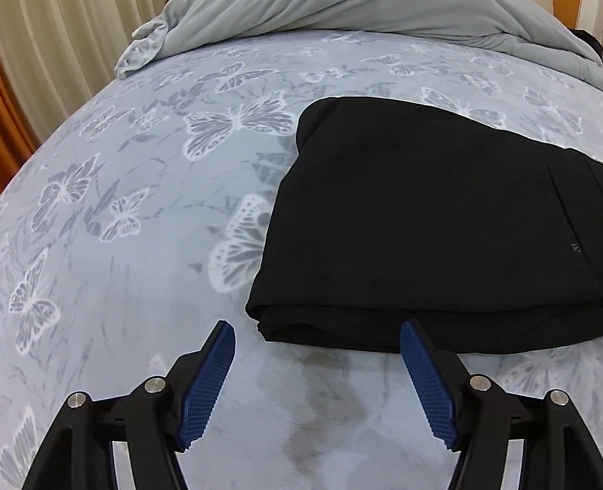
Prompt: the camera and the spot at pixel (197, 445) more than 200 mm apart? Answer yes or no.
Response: no

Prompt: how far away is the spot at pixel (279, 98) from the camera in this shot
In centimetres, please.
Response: Roughly 36.1 cm from the viewpoint.

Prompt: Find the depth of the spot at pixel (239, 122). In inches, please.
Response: Maybe 12.9 in.

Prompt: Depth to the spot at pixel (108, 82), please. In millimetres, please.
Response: 1132 mm, roughly.

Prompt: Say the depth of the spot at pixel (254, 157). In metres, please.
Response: The spot at pixel (254, 157) sits about 0.278 m away.

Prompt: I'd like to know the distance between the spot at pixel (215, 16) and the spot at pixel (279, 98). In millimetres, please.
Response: Around 480 mm, point to point.

